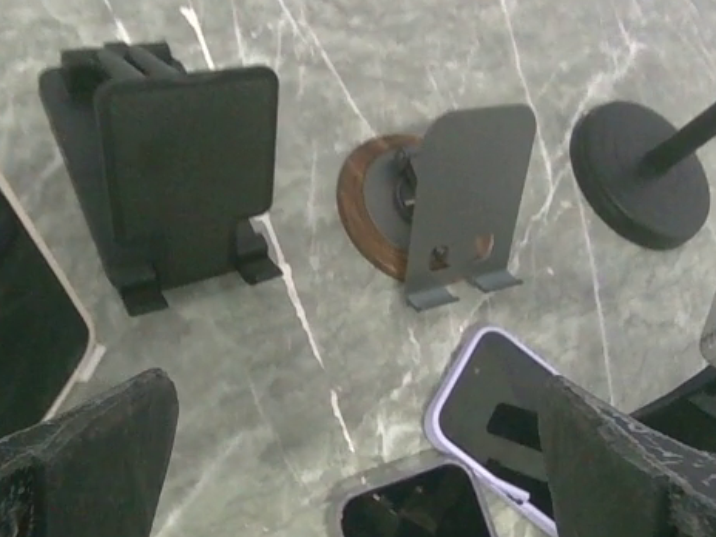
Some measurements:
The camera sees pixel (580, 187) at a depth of 17.3 in.
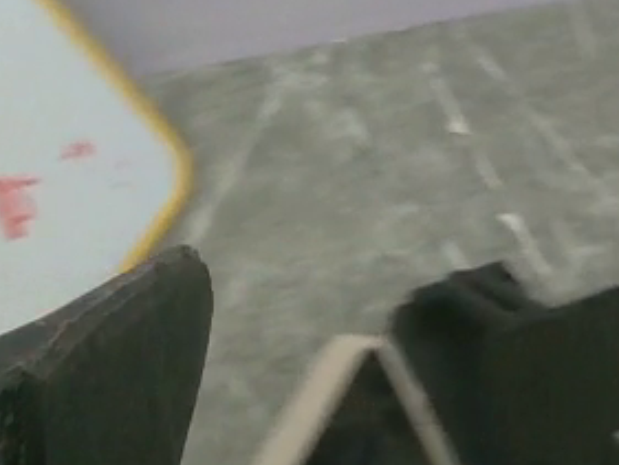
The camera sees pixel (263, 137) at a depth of 21.5 in.
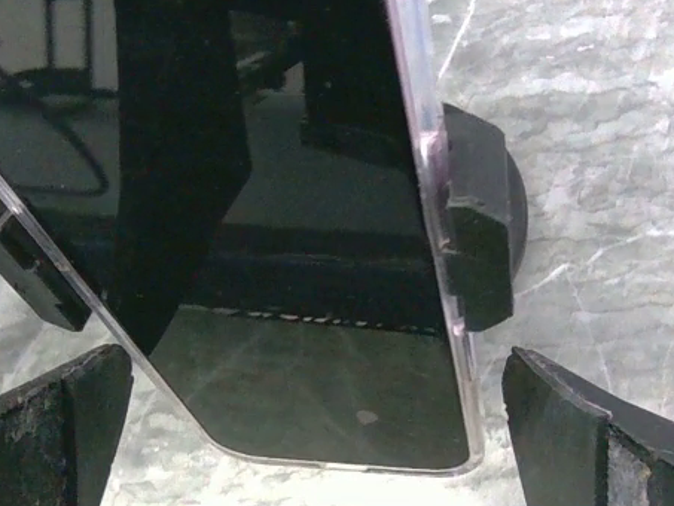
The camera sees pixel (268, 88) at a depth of 3.6 in.
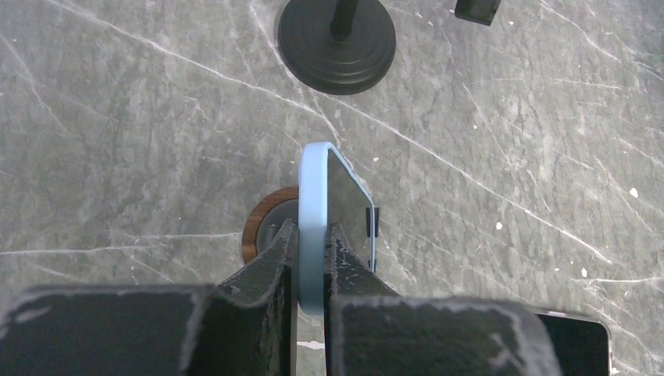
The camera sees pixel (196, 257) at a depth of 10.6 in.
